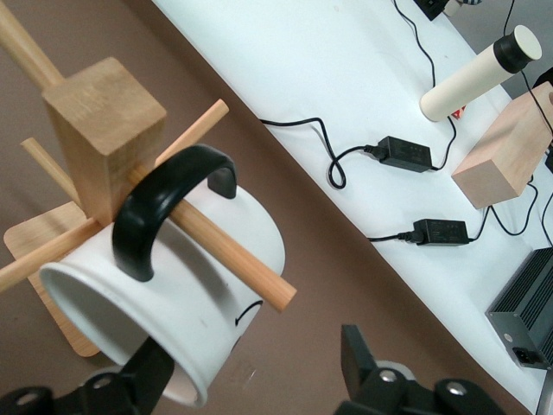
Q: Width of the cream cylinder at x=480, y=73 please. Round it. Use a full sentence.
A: The span of the cream cylinder at x=480, y=73 from edge to edge is 6 cm.
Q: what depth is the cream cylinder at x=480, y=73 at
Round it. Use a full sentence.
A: The cream cylinder at x=480, y=73 is at a depth of 61 cm.
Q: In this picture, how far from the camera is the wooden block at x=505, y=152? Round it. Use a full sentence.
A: Relative to the camera, the wooden block at x=505, y=152 sits at a depth of 65 cm.
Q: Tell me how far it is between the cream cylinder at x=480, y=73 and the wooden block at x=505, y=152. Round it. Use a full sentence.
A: The distance of the cream cylinder at x=480, y=73 from the wooden block at x=505, y=152 is about 16 cm.
